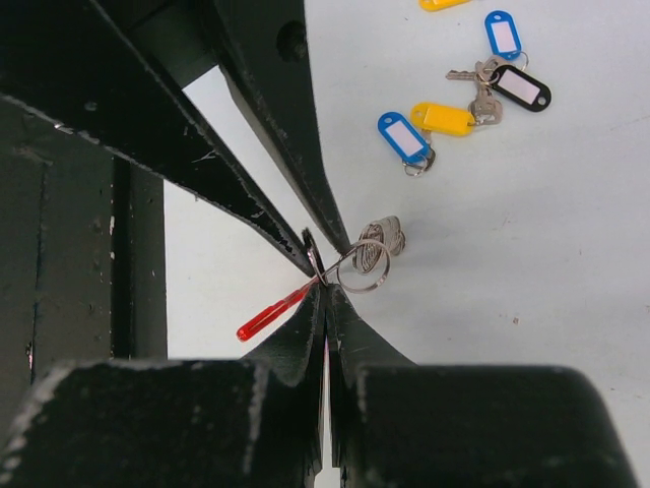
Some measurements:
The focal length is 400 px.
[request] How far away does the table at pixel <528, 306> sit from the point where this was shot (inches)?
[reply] ~10.7in
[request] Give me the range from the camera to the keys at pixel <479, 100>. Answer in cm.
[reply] ~30.5cm
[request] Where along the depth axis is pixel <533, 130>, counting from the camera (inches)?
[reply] ~11.7in
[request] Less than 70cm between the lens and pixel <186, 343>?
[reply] Yep
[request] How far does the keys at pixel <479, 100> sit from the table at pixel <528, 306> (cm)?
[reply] ~15.9cm
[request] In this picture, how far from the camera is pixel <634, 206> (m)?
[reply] ~0.279m
